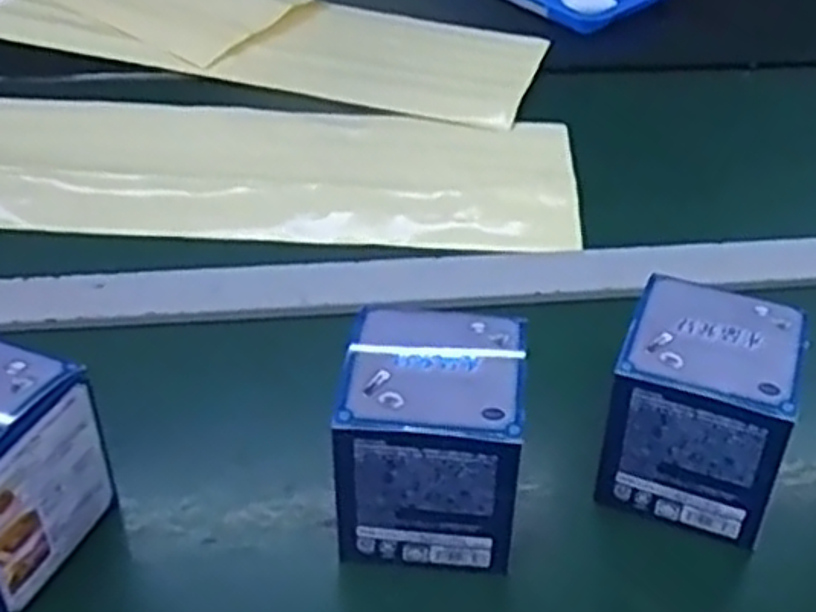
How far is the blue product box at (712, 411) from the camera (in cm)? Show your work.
Endpoints: (736, 294), (665, 522)
Real size ≈ 11.9 cm
Apparent size = √((736 − 665)² + (522 − 294)²) = 239 px
Focal length ≈ 980 px
Distance = focal length × real size / apparent size = 980 × 11.9 / 239 = 48.8 cm
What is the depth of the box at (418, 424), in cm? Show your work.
Endpoints: (428, 309), (428, 566)
Real size ≈ 12.2 cm
Apparent size = 566 − 309 = 257 px
Distance = focal length × real size / apparent size = 980 × 12.2 / 257 = 46.5 cm
